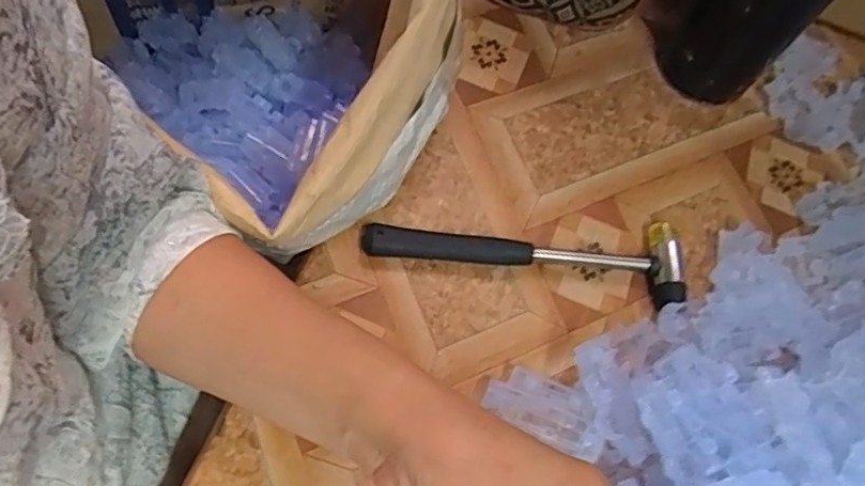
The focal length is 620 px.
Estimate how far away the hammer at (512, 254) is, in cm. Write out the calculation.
Edge pixels: (364, 254), (683, 254)
Real span parallel to the image plane ≈ 20.4 cm
Apparent span = 683 − 364 = 319 px
Distance = focal length × real span ÷ apparent span = 620 × 20.4 ÷ 319 = 39.6 cm
